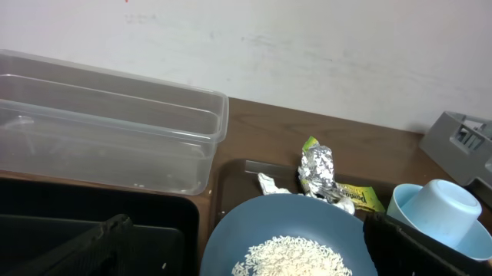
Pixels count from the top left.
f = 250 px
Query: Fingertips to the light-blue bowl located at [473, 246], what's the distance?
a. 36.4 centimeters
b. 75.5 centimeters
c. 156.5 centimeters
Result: a
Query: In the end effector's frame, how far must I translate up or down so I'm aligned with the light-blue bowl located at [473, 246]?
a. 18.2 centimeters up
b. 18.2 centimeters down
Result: b
